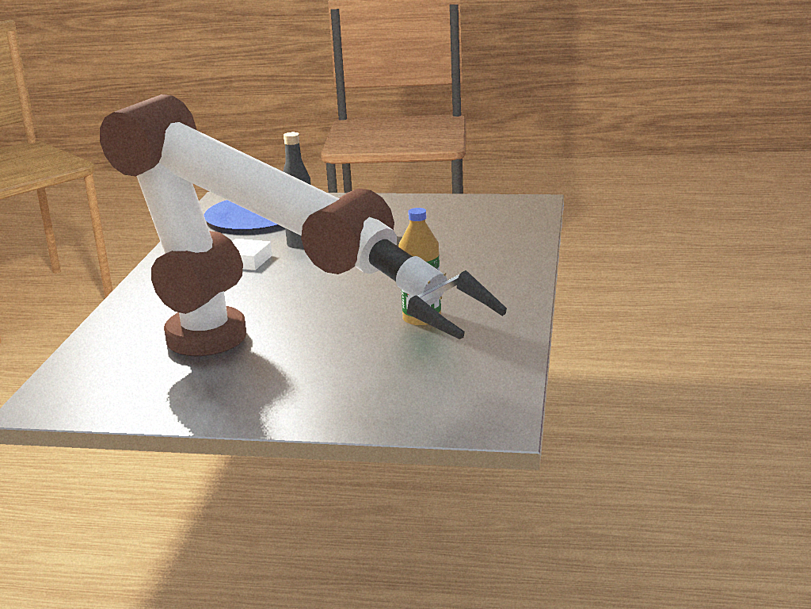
how far point [259, 154] from point [97, 150]
Answer in metres.
=> about 0.70m
Say the depth of point [97, 150]. Answer in metres.
=> about 4.81m
need distance point [752, 86] to point [253, 166]
Answer in metres.
=> about 3.32m
Tell me: point [259, 154] or point [195, 275], which is nearer the camera?
=> point [195, 275]
depth from camera for point [216, 155]
Answer in metres.
=> about 1.74m
